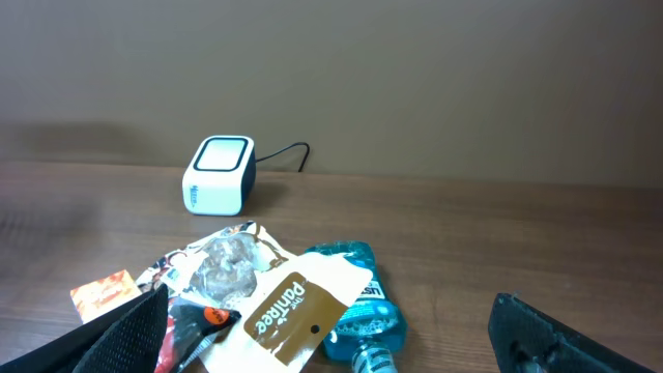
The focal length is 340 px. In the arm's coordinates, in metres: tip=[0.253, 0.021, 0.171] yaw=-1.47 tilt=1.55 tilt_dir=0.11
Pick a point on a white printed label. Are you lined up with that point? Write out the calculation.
White printed label: pixel (371, 293)
Where the gripper would land if lowered vertically: below the image
Offset right in the image ≈ 0.037 m
Offset up in the image ≈ 0.161 m
Image right, in the arm's axes = (cos(yaw), sin(yaw)) = (cos(-1.47), sin(-1.47)) = (0.101, -0.995)
Image up, in the arm's axes = (-sin(yaw), cos(yaw)) = (0.995, 0.101)
Move = offset right * image right + offset up * image up = 0.037 * (0.101, -0.995) + 0.161 * (0.995, 0.101) = (0.164, -0.021) m
Goal = tip + move = (0.253, 0.021) + (0.164, -0.021) = (0.417, 0.000) m
Length of the move = sqrt(0.164^2 + (-0.021)^2) = 0.165 m
Lined up (within 0.02 m)? 0.165 >= 0.02, so no
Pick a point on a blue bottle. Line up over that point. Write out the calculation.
Blue bottle: pixel (367, 336)
Where the gripper would land if lowered vertically: below the image
Offset right in the image ≈ 0.030 m
Offset up in the image ≈ 0.121 m
Image right, in the arm's axes = (cos(yaw), sin(yaw)) = (cos(-1.47), sin(-1.47)) = (0.101, -0.995)
Image up, in the arm's axes = (-sin(yaw), cos(yaw)) = (0.995, 0.101)
Move = offset right * image right + offset up * image up = 0.030 * (0.101, -0.995) + 0.121 * (0.995, 0.101) = (0.123, -0.018) m
Goal = tip + move = (0.253, 0.021) + (0.123, -0.018) = (0.376, 0.003) m
Length of the move = sqrt(0.123^2 + (-0.018)^2) = 0.124 m
Lined up before moving (within 0.02 m)? 0.124 >= 0.02, so no
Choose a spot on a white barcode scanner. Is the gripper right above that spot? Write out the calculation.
White barcode scanner: pixel (220, 175)
Where the gripper would land if lowered vertically: below the image
Offset right in the image ≈ -0.161 m
Offset up in the image ≈ 0.370 m
Image right, in the arm's axes = (cos(yaw), sin(yaw)) = (cos(-1.47), sin(-1.47)) = (0.101, -0.995)
Image up, in the arm's axes = (-sin(yaw), cos(yaw)) = (0.995, 0.101)
Move = offset right * image right + offset up * image up = -0.161 * (0.101, -0.995) + 0.370 * (0.995, 0.101) = (0.352, 0.198) m
Goal = tip + move = (0.253, 0.021) + (0.352, 0.198) = (0.605, 0.219) m
Length of the move = sqrt(0.352^2 + 0.198^2) = 0.404 m
Lined up (within 0.02 m)? 0.404 >= 0.02, so no
